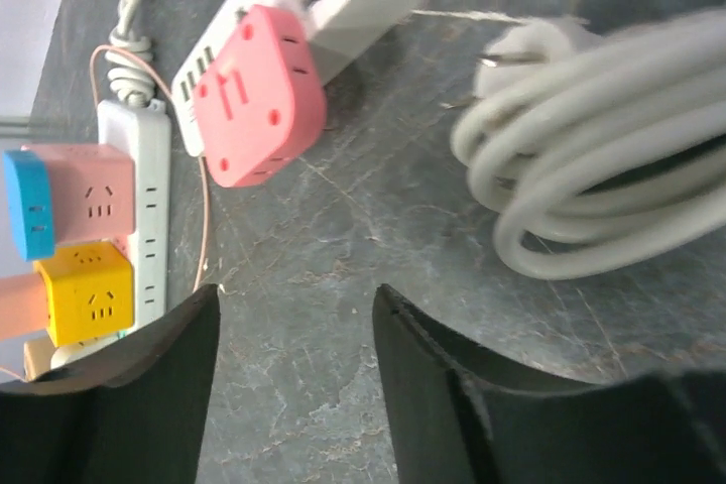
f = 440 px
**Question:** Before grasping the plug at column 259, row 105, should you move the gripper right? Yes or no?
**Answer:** no

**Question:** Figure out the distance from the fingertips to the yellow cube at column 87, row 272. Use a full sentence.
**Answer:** From the fingertips, the distance to the yellow cube at column 87, row 272 comes to 0.235 metres.

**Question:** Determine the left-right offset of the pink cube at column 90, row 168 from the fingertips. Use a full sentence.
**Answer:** Seen from the wrist camera, the pink cube at column 90, row 168 is offset from the fingertips by 0.140 metres to the left.

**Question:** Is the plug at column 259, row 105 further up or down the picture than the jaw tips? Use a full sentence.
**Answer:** The plug at column 259, row 105 is further up in the picture.

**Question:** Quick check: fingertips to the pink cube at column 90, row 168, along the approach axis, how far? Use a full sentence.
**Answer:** The forward distance from the fingertips along the gripper's axis to the pink cube at column 90, row 168 is 0.142 metres.

